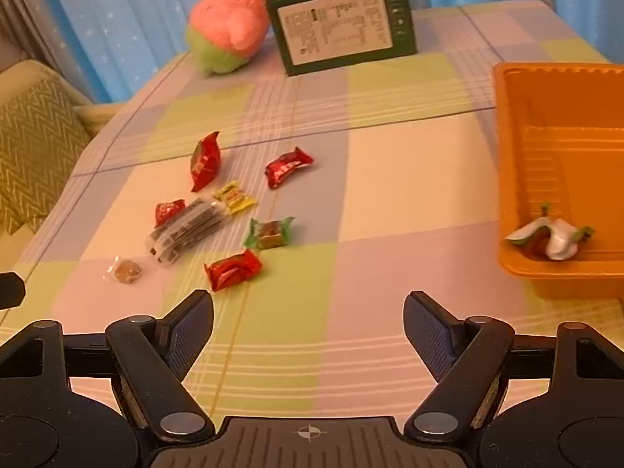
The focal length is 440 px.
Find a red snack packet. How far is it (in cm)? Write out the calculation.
Position in the image: (282, 167)
Opposite edges: (267, 179), (304, 153)
Span in pixels = √((304 − 267)² + (179 − 153)²) = 45 px
Actual span ≈ 4.8 cm
Distance from the camera = focal length × actual span ÷ span in pixels = 440 × 4.8 ÷ 45 = 46.9 cm
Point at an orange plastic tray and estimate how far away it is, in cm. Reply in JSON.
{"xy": [593, 141], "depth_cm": 37.1}
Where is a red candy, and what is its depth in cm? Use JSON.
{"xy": [205, 162], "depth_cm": 46.2}
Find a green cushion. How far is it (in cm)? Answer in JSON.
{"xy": [25, 148], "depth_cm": 112.0}
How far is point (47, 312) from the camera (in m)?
0.385
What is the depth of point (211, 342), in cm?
31.9
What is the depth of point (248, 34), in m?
0.648
